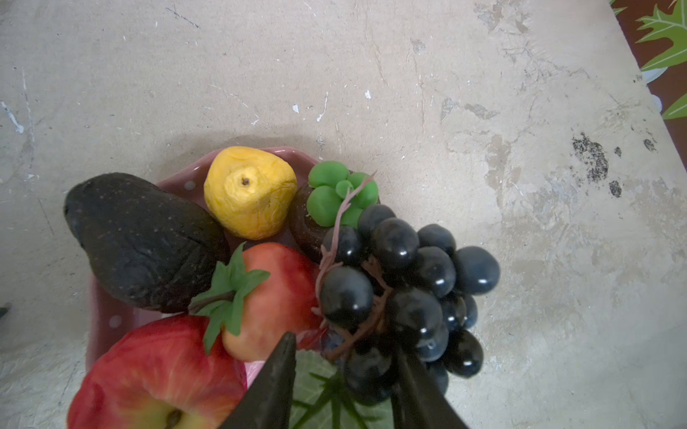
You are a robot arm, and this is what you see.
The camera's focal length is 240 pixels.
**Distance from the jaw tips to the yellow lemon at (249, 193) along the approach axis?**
5.7 centimetres

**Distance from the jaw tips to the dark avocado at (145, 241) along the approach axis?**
3.5 centimetres

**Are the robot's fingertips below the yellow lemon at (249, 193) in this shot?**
yes

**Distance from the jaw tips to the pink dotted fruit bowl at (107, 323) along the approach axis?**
3.9 centimetres

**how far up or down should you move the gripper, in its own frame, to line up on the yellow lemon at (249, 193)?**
up 3.9 centimetres

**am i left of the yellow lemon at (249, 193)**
no

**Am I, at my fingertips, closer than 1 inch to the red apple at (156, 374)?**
no

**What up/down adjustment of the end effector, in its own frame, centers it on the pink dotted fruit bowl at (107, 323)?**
down 3.0 centimetres

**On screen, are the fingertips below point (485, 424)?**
no

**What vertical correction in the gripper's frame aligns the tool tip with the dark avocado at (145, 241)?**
up 2.5 centimetres

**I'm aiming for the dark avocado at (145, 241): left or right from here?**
left

